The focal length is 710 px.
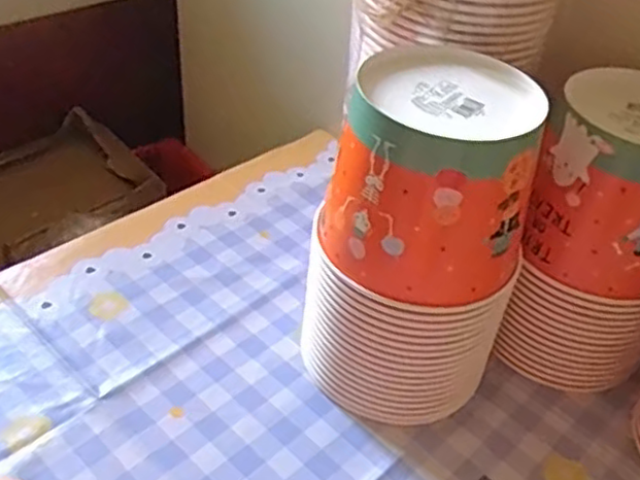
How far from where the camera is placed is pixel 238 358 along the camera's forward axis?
640 mm

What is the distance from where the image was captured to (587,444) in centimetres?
59.9

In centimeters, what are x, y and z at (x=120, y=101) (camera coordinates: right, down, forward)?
(-35.6, -24.7, 127.5)

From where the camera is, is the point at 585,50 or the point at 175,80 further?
the point at 175,80

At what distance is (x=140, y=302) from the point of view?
67.6 centimetres

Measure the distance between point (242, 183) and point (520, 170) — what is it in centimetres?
43.4

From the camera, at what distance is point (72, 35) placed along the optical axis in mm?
1122

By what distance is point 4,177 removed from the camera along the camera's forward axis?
108.6cm

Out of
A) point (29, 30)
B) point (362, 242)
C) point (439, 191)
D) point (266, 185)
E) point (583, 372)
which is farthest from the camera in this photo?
point (29, 30)

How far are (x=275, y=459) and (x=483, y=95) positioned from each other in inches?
12.63

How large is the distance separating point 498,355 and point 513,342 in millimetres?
26

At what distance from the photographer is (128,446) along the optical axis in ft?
1.83

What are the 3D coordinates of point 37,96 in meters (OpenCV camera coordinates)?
(-0.460, -0.234, 1.168)

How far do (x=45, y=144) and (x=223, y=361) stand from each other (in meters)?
0.70

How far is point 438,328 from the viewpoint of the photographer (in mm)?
549

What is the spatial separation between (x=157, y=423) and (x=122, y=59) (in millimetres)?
815

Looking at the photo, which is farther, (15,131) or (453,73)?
(15,131)

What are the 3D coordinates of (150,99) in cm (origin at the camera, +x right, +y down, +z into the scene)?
(-30.8, -25.7, 130.5)

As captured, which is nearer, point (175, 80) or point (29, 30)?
point (29, 30)

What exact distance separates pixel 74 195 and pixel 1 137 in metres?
0.19

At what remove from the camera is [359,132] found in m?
0.48

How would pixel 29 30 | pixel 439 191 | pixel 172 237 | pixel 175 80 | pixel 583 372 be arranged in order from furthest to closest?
pixel 175 80 > pixel 29 30 > pixel 172 237 > pixel 583 372 > pixel 439 191

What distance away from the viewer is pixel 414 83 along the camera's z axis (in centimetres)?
51.0
